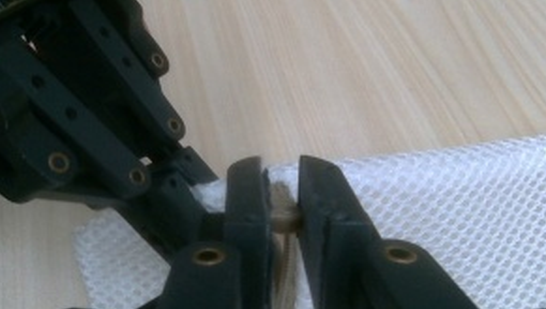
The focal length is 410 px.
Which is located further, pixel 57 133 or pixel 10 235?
pixel 10 235

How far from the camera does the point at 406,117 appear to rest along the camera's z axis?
0.656 feet

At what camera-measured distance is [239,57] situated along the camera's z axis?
0.704 ft

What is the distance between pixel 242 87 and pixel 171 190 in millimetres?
99

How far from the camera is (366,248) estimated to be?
71mm

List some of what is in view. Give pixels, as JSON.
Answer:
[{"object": "beige zipper strip", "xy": [278, 220]}]

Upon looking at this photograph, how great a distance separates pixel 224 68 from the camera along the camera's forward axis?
0.211m

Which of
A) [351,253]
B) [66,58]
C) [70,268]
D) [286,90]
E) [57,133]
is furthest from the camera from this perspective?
[286,90]

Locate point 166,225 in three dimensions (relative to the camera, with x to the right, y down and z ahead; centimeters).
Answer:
(-3.2, 2.1, 12.0)

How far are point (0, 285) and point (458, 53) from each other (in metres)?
0.242

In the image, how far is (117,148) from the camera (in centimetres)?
10.3

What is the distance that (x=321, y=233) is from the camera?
0.245 ft

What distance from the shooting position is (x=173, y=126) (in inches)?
5.11

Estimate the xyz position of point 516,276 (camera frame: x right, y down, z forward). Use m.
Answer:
(0.094, 0.047, 0.163)

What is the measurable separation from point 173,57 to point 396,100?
11.6cm

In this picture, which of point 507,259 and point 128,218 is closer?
point 128,218

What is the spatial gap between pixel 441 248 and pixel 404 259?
11.1cm

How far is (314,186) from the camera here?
8.4 centimetres
